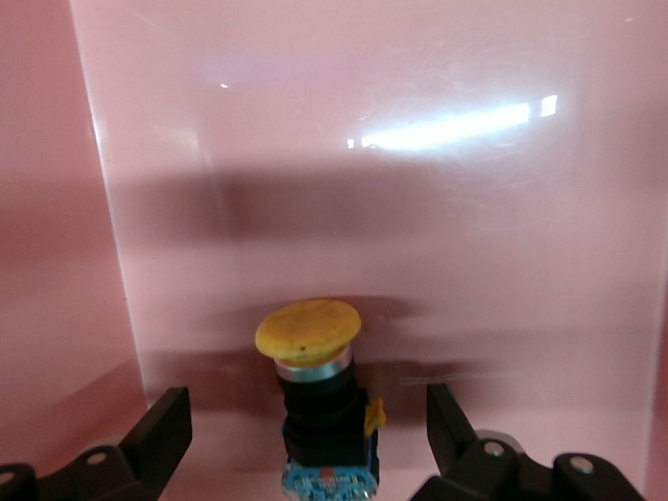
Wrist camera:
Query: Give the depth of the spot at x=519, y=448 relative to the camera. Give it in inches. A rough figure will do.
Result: ~5 in
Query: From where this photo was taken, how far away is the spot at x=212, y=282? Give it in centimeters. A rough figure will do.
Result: ~16 cm
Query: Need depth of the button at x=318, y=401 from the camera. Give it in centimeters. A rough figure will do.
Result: ~15 cm
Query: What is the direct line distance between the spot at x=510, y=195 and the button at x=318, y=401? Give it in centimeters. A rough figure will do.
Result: ~10 cm
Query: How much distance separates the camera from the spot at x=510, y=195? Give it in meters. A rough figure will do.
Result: ~0.14 m
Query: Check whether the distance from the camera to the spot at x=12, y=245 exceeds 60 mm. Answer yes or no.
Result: yes
